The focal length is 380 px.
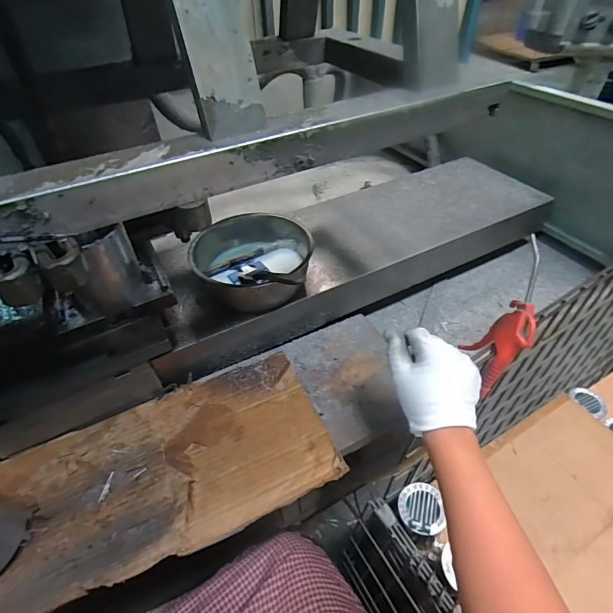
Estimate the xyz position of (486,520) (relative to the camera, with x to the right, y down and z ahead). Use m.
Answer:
(0.160, 0.190, 0.341)

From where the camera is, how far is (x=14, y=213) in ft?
0.925

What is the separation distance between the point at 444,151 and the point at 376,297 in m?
0.547

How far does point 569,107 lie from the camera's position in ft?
2.430

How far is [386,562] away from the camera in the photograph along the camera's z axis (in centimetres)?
75.6

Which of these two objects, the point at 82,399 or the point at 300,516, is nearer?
the point at 82,399

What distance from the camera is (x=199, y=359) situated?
1.925 ft

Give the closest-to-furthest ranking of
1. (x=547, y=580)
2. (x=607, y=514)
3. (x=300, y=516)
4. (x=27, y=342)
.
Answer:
(x=547, y=580) → (x=27, y=342) → (x=607, y=514) → (x=300, y=516)

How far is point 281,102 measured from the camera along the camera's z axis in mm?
1107

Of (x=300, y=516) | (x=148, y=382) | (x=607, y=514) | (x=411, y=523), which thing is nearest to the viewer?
(x=148, y=382)

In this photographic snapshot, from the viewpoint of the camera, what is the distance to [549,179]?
33.11 inches

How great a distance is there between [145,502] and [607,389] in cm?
128.4

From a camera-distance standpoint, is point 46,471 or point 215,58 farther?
point 46,471

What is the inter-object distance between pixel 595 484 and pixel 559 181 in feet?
2.107

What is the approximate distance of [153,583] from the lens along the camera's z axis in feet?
2.593

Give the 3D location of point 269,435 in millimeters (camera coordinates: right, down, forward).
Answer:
(-49, 167, 498)

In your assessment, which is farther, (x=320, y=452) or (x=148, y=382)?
(x=148, y=382)

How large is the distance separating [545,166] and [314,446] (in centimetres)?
78.6

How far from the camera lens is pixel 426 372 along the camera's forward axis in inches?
15.93

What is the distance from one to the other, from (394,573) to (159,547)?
522 mm

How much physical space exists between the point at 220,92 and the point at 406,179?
0.646 m

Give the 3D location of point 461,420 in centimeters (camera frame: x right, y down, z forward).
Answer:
(16.7, 12.3, 41.3)

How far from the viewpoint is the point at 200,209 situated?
0.344 m
